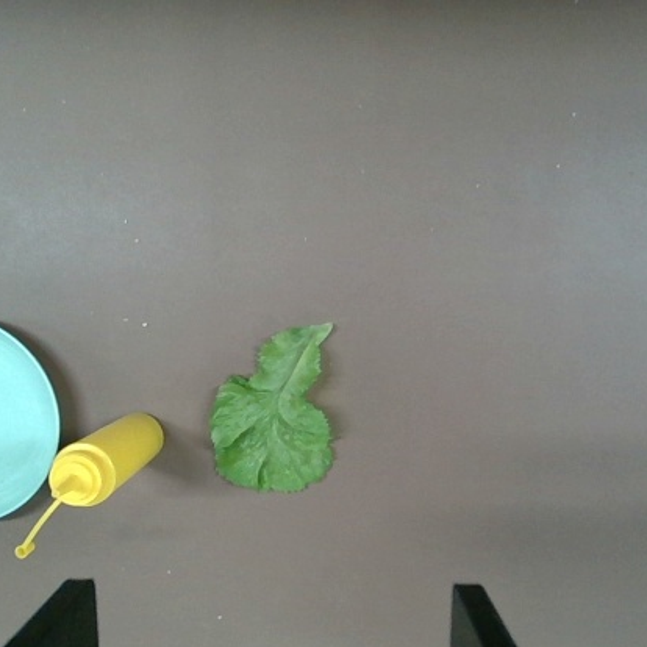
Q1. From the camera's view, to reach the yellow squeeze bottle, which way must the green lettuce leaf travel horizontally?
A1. left

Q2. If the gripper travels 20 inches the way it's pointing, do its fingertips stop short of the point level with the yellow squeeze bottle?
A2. no

